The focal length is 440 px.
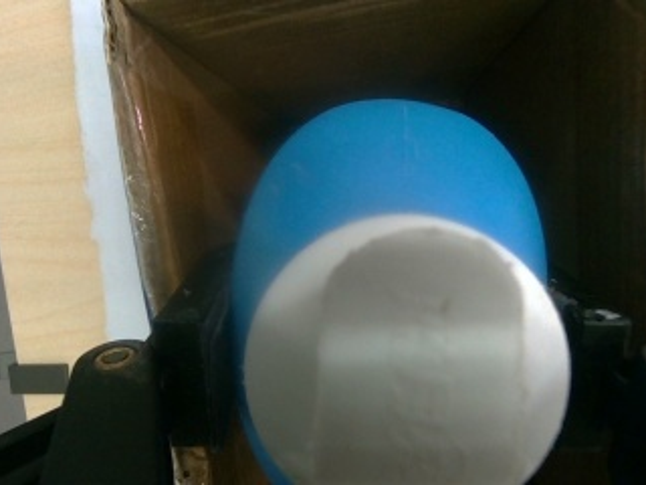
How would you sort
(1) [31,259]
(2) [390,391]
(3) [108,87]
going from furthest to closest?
(1) [31,259]
(3) [108,87]
(2) [390,391]

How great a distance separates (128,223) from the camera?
267 mm

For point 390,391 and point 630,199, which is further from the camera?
point 630,199

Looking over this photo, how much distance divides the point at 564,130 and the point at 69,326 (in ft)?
1.03

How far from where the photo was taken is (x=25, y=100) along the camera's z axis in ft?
0.93

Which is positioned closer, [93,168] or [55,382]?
[93,168]

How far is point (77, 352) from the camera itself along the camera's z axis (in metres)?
0.30

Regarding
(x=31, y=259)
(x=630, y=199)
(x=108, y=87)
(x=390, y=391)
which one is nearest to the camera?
(x=390, y=391)

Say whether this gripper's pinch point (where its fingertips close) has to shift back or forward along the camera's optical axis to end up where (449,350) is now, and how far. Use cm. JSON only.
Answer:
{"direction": "back", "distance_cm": 5.4}

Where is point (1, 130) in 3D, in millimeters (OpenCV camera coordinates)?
(-215, -75, 291)

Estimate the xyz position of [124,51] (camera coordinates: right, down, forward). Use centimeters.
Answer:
(-3.7, -3.6, 8.2)

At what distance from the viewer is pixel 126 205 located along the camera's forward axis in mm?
266

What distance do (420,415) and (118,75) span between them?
7.8 cm

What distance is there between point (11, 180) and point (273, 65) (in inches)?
10.63

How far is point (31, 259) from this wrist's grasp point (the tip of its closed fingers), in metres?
0.28

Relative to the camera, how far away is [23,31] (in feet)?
0.92

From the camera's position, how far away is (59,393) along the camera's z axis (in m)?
0.30

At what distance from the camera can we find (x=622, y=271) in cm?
7.0

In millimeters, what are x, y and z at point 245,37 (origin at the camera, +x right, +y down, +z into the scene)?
(-15, -40, 86)

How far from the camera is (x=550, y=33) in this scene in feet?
0.28

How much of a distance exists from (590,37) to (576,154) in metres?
0.02

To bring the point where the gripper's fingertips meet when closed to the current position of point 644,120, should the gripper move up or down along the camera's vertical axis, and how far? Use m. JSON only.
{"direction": "up", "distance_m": 0.029}

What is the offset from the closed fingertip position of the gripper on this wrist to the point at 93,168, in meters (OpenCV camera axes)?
(-0.151, -0.053, 0.156)

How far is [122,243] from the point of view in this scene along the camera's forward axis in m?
0.27

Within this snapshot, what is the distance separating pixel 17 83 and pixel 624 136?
1.108 ft

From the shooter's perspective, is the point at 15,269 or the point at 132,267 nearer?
the point at 132,267

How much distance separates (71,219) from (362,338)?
0.932ft
